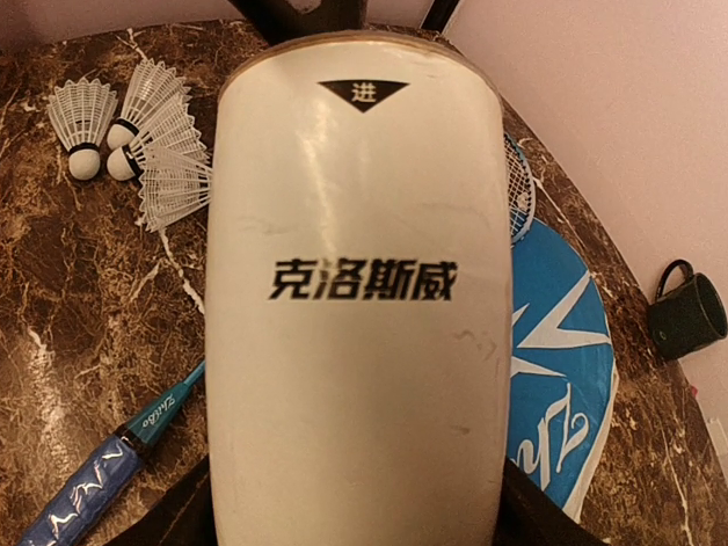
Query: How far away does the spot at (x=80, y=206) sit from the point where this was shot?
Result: 24.7 centimetres.
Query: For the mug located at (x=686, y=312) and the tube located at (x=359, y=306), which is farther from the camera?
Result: The mug.
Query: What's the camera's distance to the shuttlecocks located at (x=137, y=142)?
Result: 25.9 centimetres.
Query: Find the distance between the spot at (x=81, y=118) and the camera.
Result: 23.9 centimetres.
